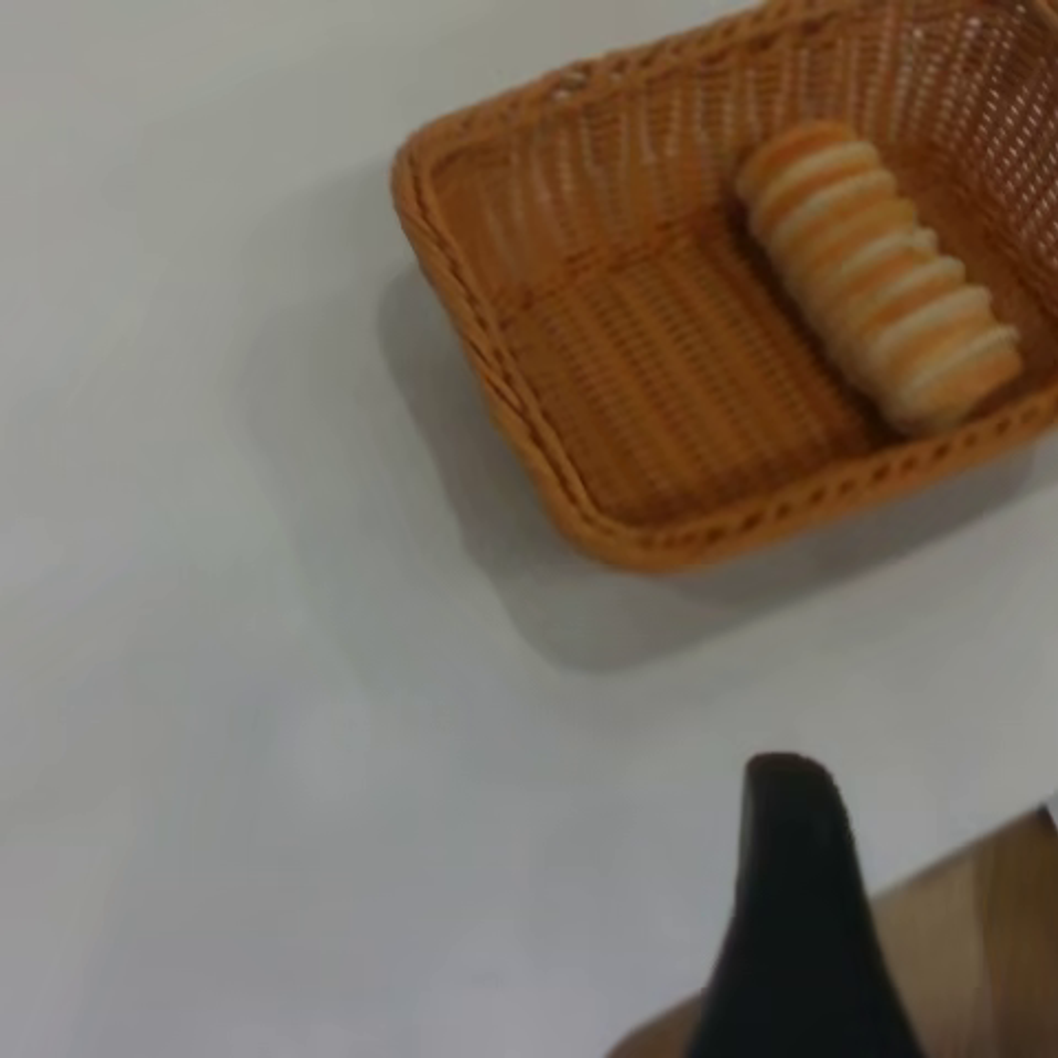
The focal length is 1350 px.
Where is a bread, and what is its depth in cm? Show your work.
Pixel: (878, 303)
Edges: (807, 325), (928, 230)
Apparent size = sqrt((928 - 807)^2 + (325 - 230)^2) = 154 px
True size: about 5.8 cm
Distance = focal length * true size / apparent size = 1350 * 5.8 / 154 = 50.8 cm
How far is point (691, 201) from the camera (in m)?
0.566
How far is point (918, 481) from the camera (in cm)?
46.4
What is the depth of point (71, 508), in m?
0.506
